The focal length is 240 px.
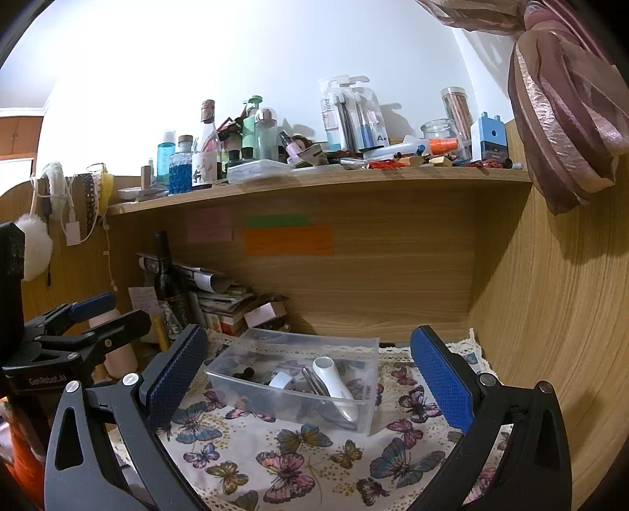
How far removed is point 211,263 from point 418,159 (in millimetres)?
535

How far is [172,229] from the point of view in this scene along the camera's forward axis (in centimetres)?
60.6

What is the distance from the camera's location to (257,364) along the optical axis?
462 mm

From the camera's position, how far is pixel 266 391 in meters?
0.297

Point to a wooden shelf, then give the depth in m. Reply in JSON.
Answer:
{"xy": [315, 179], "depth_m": 0.279}

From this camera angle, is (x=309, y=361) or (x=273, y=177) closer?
(x=273, y=177)

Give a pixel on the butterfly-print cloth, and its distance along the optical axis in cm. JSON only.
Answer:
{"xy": [299, 460], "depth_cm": 23.7}

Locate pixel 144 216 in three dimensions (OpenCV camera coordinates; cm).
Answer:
(-43.0, -11.4, 52.2)

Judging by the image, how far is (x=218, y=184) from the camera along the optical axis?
32.7 cm

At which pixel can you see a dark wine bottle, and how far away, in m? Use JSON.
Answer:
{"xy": [167, 283], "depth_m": 0.421}

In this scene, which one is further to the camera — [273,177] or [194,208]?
[194,208]

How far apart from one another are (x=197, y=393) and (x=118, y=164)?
0.847m

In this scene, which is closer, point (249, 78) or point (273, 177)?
point (273, 177)

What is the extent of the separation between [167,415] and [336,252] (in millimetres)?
471

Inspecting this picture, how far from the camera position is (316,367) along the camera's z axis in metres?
0.394

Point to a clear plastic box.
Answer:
[366, 409]

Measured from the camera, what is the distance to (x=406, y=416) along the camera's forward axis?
0.289m

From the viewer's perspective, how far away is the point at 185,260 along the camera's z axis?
2.029 feet

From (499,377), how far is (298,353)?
40.1 cm

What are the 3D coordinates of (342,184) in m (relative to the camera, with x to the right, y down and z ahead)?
(0.042, -0.094, 0.287)

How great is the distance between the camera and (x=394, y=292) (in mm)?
503
